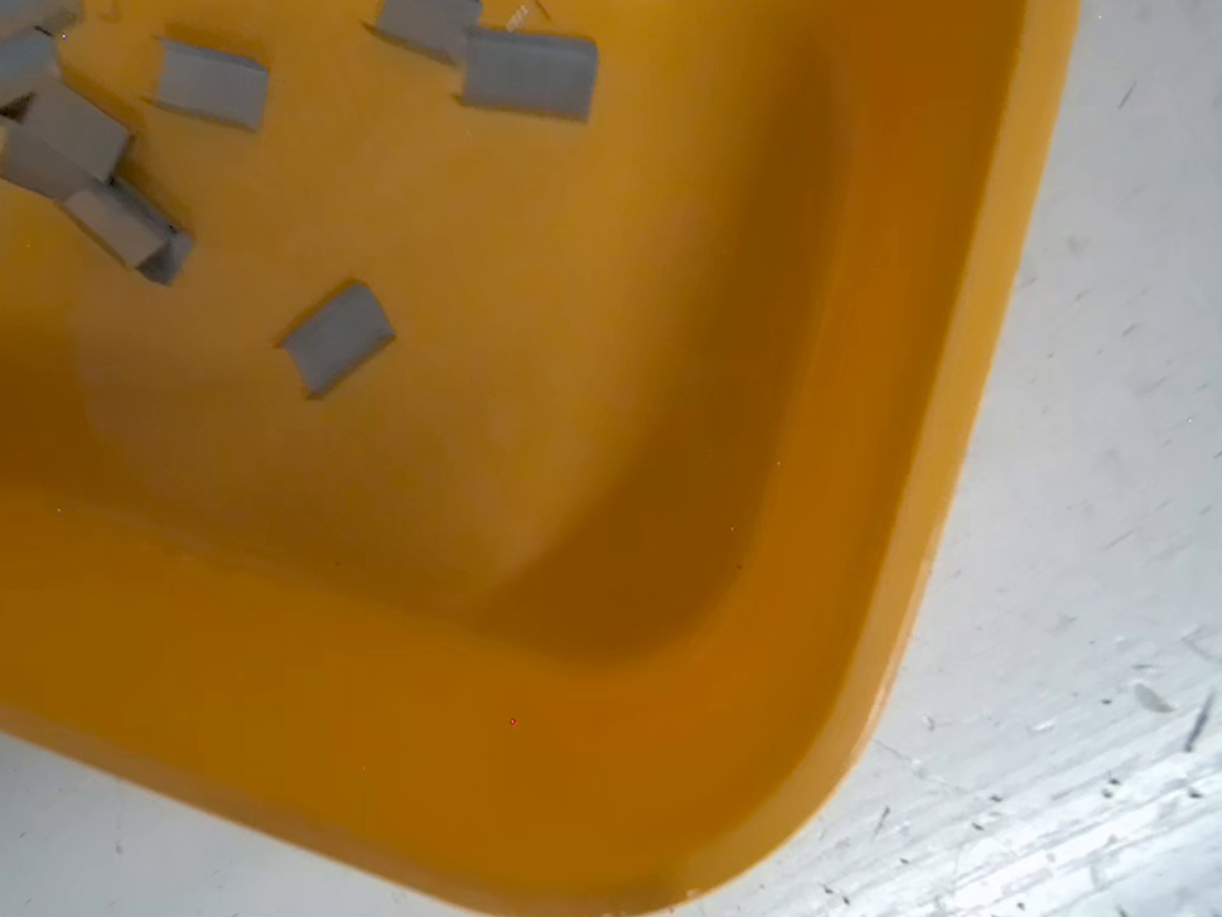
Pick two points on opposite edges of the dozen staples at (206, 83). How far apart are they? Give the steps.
Actual size ~ 2.5 cm
Edges: (160, 72), (267, 98)
Size in pixels = sqrt((267 - 160)**2 + (98 - 72)**2) = 110 px
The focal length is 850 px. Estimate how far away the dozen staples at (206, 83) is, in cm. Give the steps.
Depth = focal length * actual size / size in pixels = 850 * 2.5 / 110 = 19.3 cm
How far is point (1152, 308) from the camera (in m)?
0.150
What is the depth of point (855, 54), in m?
0.153
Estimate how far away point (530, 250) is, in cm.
17.3
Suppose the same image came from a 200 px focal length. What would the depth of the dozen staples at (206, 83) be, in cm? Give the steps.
Depth = focal length * actual size / size in pixels = 200 * 2.5 / 110 = 4.5 cm
